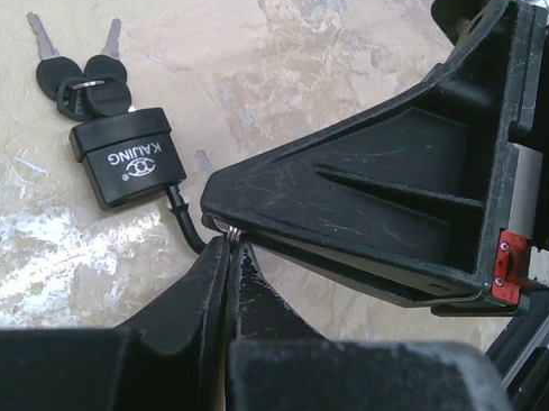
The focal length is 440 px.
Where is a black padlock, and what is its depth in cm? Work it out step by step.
Location: (127, 153)
Endpoints: (86, 170), (170, 139)
Apparent size = √((170 - 86)² + (170 - 139)²) = 90 px
True size ≈ 5.2 cm
Distance = focal length · true size / apparent size = 440 · 5.2 / 90 = 25.4 cm
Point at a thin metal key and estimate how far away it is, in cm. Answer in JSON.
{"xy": [54, 69], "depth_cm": 26.6}
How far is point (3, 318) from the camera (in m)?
0.218
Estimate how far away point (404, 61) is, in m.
0.447
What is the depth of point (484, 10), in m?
0.148
